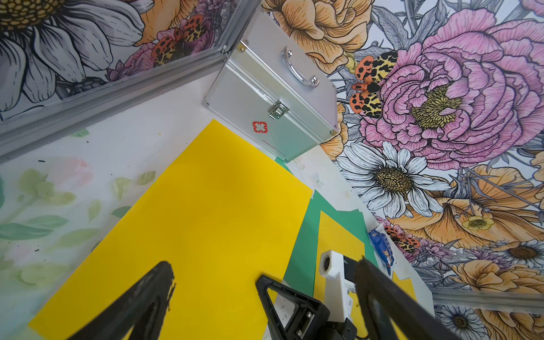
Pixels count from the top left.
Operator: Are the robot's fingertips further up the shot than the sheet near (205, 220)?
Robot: no
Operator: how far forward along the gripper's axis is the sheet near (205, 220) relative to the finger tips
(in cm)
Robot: 12.2 cm
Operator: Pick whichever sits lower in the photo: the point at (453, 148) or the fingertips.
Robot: the fingertips
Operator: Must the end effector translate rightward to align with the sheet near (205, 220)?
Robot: no
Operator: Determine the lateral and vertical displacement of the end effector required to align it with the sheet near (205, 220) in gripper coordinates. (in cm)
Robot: left 7.6 cm / down 7.9 cm
